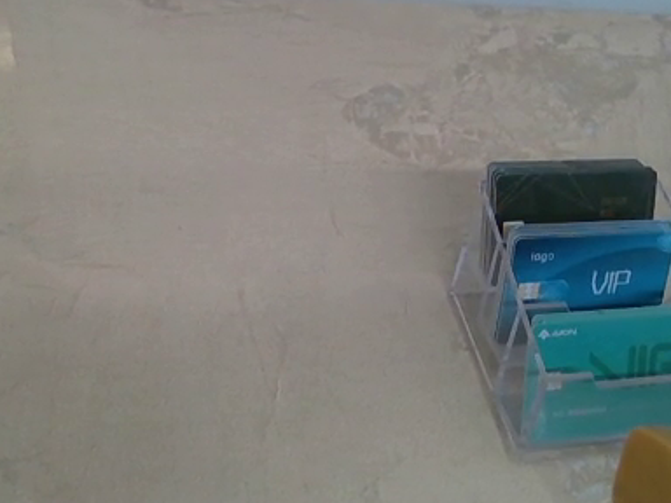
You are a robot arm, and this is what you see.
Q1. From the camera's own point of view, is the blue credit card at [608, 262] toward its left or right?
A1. right

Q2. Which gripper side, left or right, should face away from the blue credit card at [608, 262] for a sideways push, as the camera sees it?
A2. left

